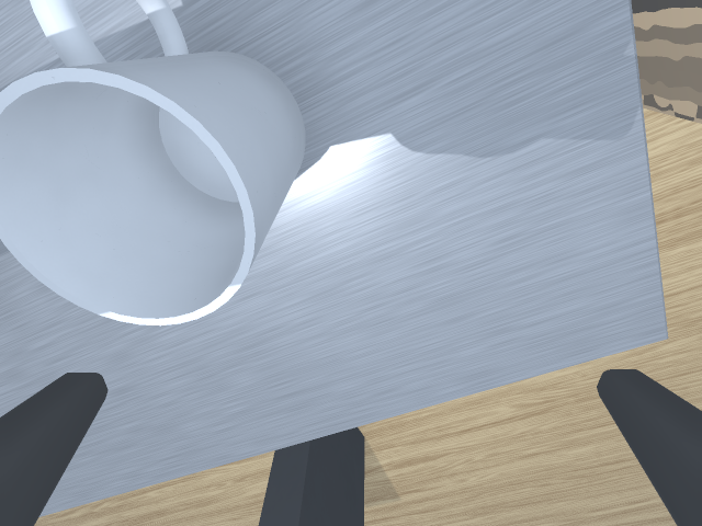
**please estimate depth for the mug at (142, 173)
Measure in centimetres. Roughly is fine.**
19

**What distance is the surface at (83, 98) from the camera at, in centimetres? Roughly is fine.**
13

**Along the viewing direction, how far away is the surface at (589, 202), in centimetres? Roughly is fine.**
22

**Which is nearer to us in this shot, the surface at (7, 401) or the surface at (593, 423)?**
surface at (7, 401)

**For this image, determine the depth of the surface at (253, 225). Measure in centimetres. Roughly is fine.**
11

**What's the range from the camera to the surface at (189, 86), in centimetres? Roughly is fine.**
11

